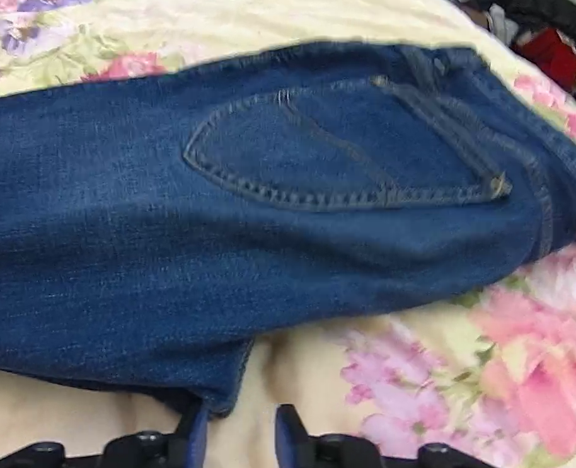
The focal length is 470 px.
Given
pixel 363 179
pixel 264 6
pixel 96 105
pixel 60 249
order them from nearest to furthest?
pixel 60 249 < pixel 363 179 < pixel 96 105 < pixel 264 6

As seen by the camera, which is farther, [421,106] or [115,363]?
[421,106]

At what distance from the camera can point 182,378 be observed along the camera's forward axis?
0.19 metres

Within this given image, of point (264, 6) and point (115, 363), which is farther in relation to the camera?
point (264, 6)

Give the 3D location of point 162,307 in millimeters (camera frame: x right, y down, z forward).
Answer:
(-54, 31, 197)

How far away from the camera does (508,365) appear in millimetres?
229

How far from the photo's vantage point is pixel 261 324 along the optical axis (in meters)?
0.20

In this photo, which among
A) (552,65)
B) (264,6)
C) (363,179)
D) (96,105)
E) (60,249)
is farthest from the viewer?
(552,65)

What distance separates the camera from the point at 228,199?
0.24 m

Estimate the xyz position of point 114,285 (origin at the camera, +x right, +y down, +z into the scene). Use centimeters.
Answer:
(-7.7, 2.2, 20.0)

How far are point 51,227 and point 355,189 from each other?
16.5 cm

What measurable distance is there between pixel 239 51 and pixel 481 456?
0.38m

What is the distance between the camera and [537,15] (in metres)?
1.81

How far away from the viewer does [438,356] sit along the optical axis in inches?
8.93

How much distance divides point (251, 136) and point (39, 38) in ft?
1.01

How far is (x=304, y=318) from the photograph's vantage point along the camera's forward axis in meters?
0.21

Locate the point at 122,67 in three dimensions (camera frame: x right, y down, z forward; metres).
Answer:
(-0.143, -0.153, 0.387)

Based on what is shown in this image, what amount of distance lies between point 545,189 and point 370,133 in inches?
5.12

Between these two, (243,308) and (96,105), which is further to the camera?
(96,105)

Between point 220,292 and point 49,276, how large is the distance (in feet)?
0.27

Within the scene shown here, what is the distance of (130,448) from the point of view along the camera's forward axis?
0.08 metres

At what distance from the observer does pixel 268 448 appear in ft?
0.60

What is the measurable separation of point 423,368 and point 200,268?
4.66 inches
